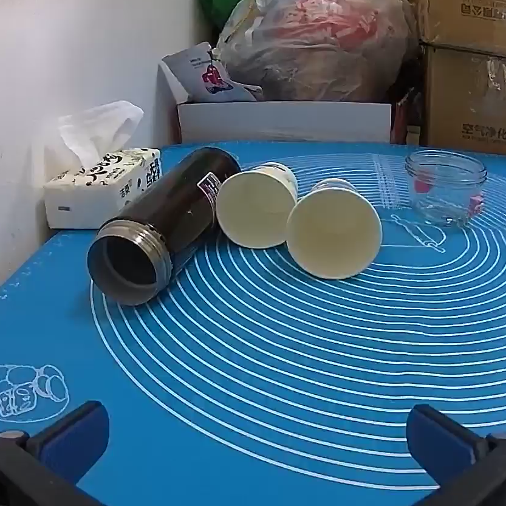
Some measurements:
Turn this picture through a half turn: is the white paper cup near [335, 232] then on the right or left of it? left
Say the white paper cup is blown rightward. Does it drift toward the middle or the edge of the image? the edge
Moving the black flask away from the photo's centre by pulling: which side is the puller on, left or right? left
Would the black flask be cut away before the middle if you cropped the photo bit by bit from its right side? no
